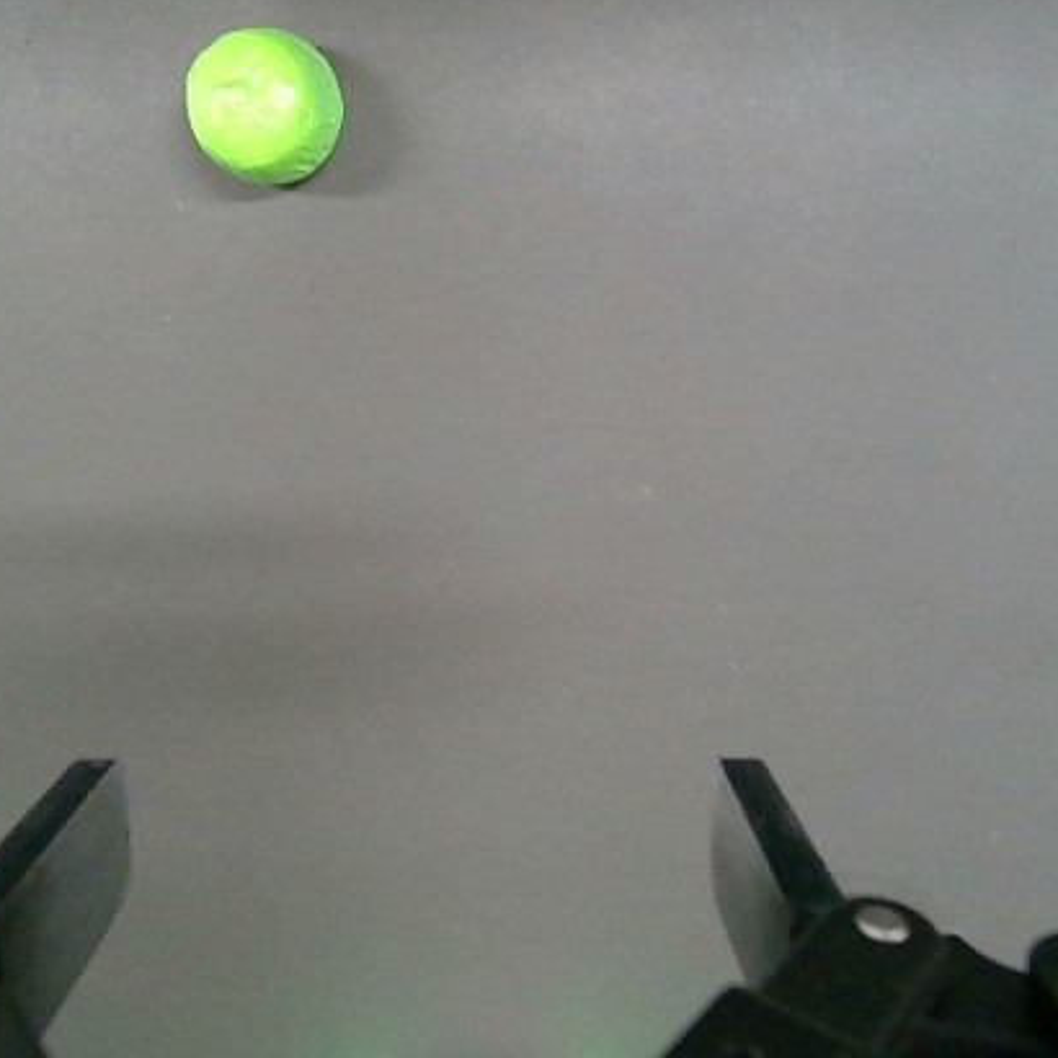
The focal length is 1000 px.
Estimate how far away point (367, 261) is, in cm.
55.7
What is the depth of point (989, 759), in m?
0.61
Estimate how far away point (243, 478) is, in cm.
58.5
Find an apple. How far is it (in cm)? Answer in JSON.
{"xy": [267, 104], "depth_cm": 47.1}
